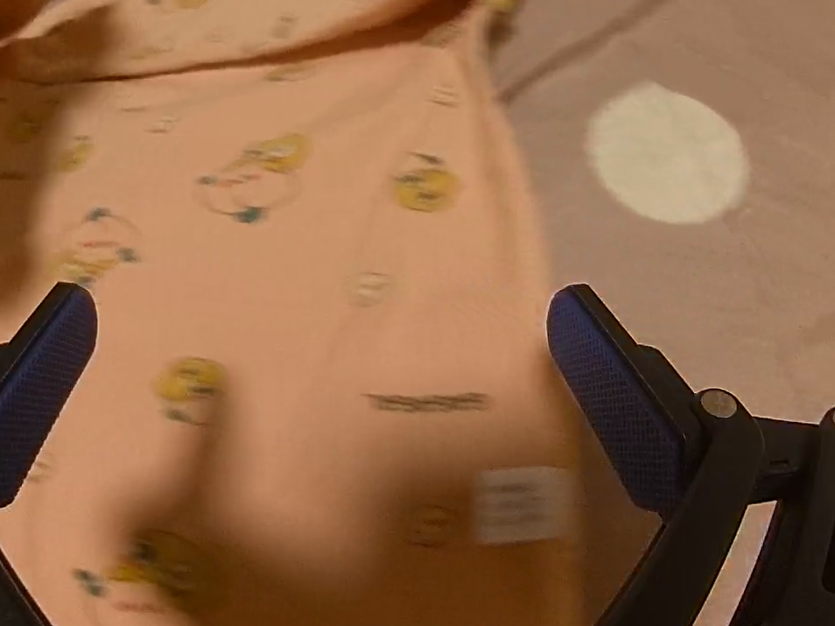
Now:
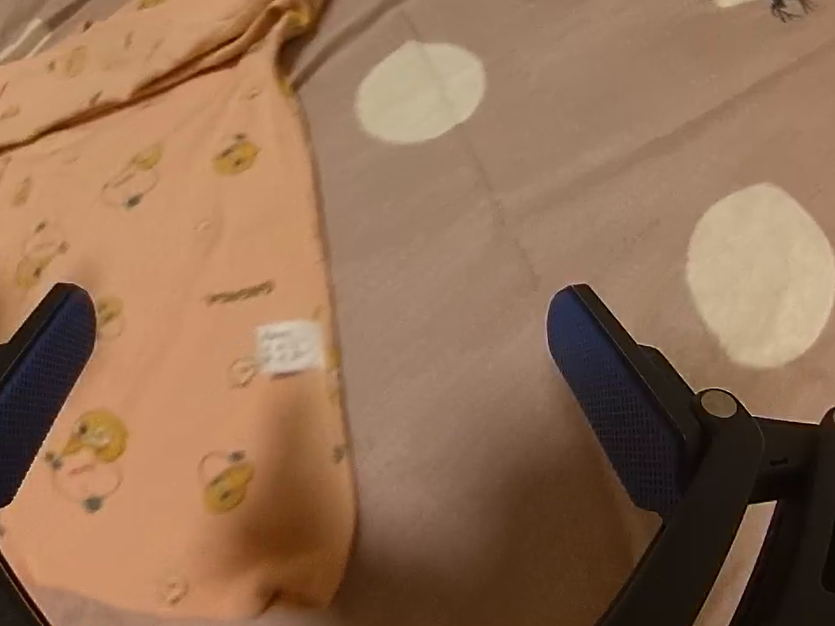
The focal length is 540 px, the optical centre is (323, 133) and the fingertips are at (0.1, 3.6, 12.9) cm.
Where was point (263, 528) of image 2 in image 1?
out of view
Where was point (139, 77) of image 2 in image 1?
[267, 37]
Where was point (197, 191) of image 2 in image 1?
[360, 224]
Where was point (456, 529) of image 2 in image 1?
out of view
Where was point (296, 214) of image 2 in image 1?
[521, 298]
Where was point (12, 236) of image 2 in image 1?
[57, 214]
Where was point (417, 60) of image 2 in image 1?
[663, 110]
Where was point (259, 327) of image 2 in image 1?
[478, 474]
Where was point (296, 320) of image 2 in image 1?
[530, 468]
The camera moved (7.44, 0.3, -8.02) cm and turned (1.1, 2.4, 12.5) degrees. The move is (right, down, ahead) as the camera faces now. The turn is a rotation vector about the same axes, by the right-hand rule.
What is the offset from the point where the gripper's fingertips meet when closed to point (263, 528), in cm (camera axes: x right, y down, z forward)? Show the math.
In image 1: out of view, so can't triangulate
Estimated depth ≈ 14.1 cm
Right of the camera ≈ -2.0 cm
Down from the camera ≈ 12.9 cm
From the fingertips = (right, down, depth) − fingertips = (-2.0, 12.9, 14.1) − (0.1, 3.6, 12.9) = (-2.1, 9.3, 1.2) cm
Between the fingers? no
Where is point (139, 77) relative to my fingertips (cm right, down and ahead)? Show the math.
In image 1: (267, 37)
Lens distortion: too large to triangulate
Estimated depth ≈ 33.3 cm
Right of the camera ≈ -11.9 cm
Down from the camera ≈ -3.6 cm
From the fingertips = (right, down, depth) − fingertips = (-11.9, -3.6, 33.3) − (0.1, 3.6, 12.9) = (-12.0, -7.2, 20.4) cm
Between the fingers? no
